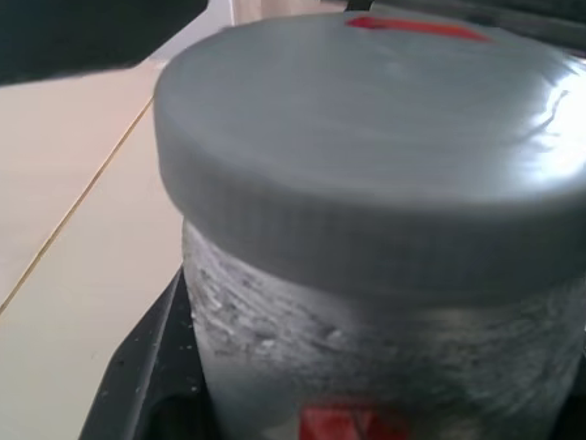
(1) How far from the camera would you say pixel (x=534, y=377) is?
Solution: Measured from the camera, pixel (x=534, y=377) is 5.8cm away.
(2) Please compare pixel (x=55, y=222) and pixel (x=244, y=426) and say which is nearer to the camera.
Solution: Depth-wise, of pixel (x=55, y=222) and pixel (x=244, y=426), the nearer is pixel (x=244, y=426).
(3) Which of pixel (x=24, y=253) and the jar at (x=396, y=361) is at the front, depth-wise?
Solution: Of pixel (x=24, y=253) and the jar at (x=396, y=361), the lower depth value goes to the jar at (x=396, y=361).
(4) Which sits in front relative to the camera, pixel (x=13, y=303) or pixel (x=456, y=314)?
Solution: Comparing pixel (x=13, y=303) with pixel (x=456, y=314), the nearer to the camera is pixel (x=456, y=314).
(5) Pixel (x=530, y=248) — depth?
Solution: The distance between the lens and pixel (x=530, y=248) is 5.1cm.
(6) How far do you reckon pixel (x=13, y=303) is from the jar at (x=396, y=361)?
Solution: Taking depth into account, pixel (x=13, y=303) and the jar at (x=396, y=361) are 33.2cm apart.
